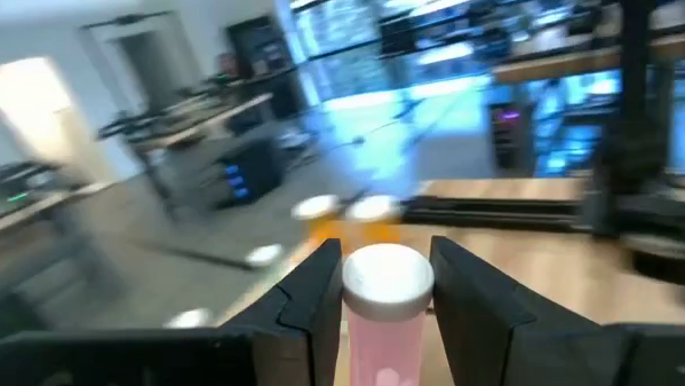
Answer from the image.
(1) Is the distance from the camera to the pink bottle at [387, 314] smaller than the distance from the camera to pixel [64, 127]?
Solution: Yes.
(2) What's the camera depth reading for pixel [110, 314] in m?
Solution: 2.40
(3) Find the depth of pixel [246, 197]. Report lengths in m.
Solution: 3.34
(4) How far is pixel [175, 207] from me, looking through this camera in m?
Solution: 3.50
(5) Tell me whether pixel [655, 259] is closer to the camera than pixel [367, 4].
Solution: Yes.
